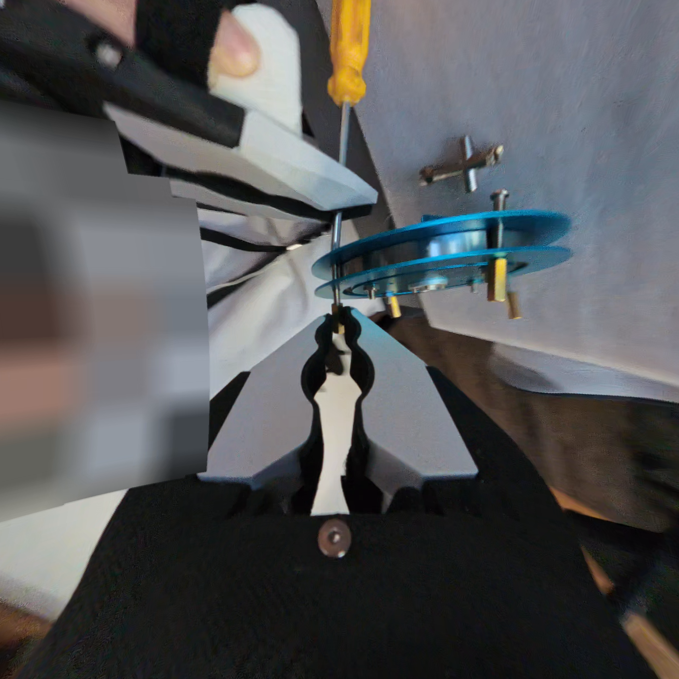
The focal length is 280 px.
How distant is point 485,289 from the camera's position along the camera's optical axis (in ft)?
0.652

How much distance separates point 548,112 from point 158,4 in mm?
144

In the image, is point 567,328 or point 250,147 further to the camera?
point 567,328

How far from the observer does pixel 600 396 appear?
267mm

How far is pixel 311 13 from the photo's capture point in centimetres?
17.9

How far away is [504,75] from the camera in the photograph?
123 mm

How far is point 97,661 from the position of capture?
0.038m

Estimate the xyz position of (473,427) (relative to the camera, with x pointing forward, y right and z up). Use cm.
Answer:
(7.5, 3.5, -2.3)

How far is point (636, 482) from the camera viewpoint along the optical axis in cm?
109.4

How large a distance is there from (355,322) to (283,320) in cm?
26.4

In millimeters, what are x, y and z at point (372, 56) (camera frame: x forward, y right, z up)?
(163, 19, 162)

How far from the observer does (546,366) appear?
288 millimetres

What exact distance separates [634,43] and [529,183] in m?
0.051

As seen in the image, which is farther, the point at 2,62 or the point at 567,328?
the point at 567,328

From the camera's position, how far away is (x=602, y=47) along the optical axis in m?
0.099

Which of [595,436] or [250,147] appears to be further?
[595,436]

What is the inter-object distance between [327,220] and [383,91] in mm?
102

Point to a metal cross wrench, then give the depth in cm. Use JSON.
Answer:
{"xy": [464, 164], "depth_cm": 15.1}

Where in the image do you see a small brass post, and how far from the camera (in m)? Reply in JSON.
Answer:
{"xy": [337, 325], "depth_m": 0.139}
